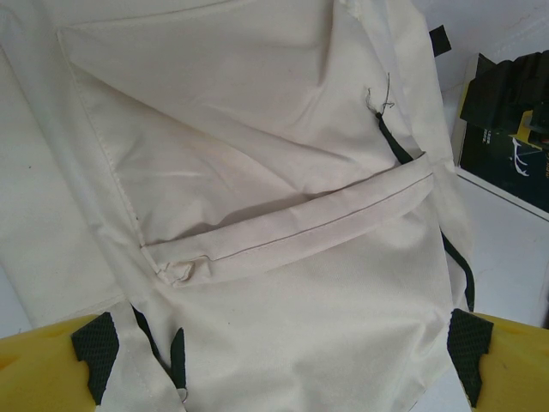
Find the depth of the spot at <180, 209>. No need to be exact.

about 9 in

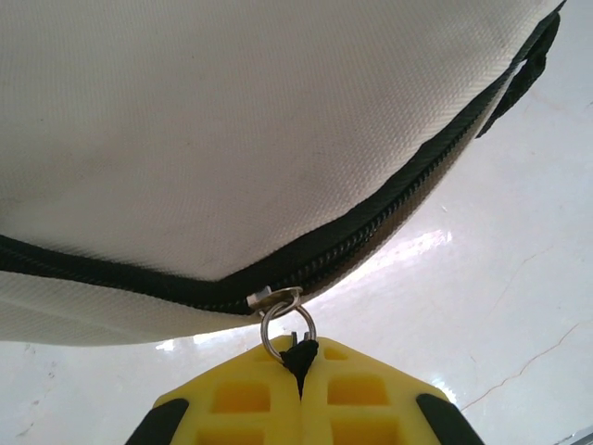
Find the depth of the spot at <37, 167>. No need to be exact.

about 4 in

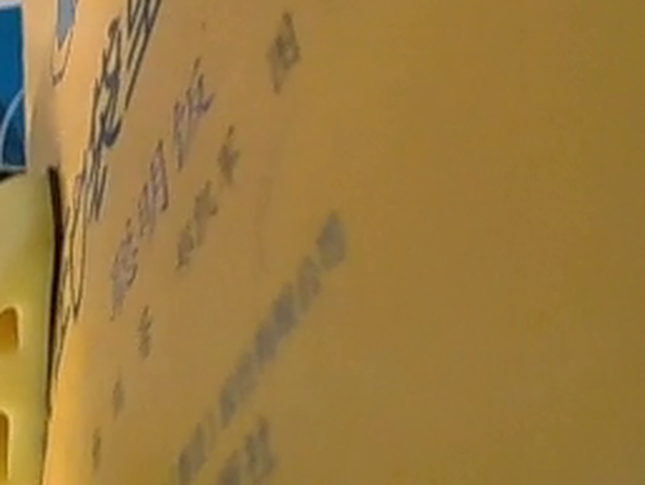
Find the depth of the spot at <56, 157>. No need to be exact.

about 5 in

